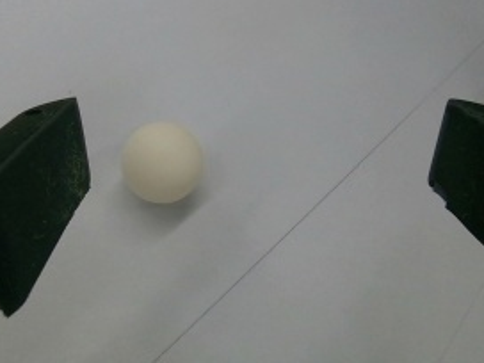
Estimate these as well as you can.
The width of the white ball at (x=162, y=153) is 3.6 centimetres.
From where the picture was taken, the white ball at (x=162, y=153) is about 17.5 centimetres away.
